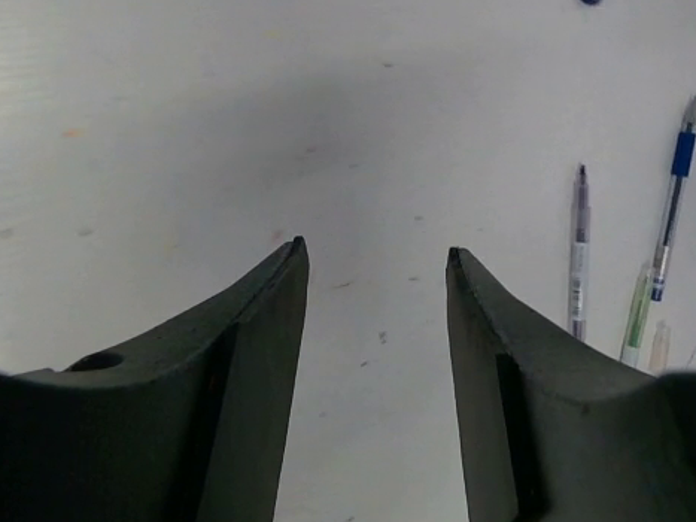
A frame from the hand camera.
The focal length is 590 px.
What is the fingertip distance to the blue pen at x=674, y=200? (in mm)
That's about 301 millimetres.
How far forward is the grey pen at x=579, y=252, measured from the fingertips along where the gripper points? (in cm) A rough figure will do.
Close to 11 centimetres.
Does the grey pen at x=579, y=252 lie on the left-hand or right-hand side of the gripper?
That's right.
